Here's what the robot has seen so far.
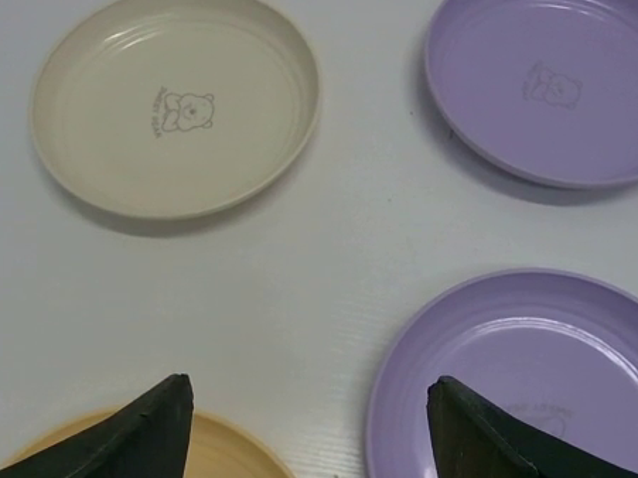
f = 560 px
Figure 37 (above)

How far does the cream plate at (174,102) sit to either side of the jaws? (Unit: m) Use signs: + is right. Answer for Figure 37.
-0.097

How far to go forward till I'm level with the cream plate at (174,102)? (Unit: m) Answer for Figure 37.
0.290

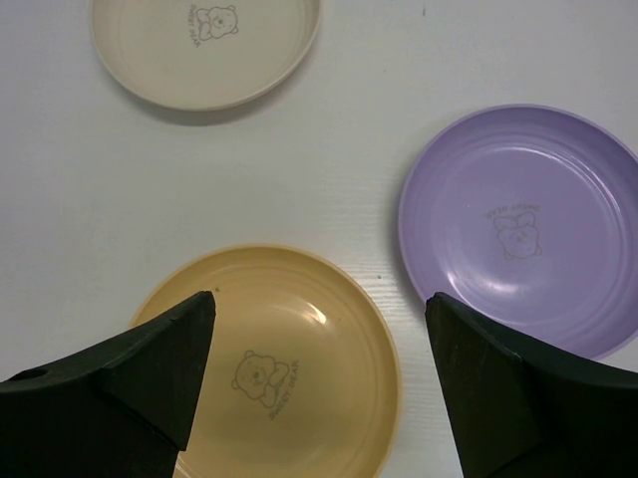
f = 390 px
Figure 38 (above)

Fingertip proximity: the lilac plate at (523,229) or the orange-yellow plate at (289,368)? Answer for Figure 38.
orange-yellow plate

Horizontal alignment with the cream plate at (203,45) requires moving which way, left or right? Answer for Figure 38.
left

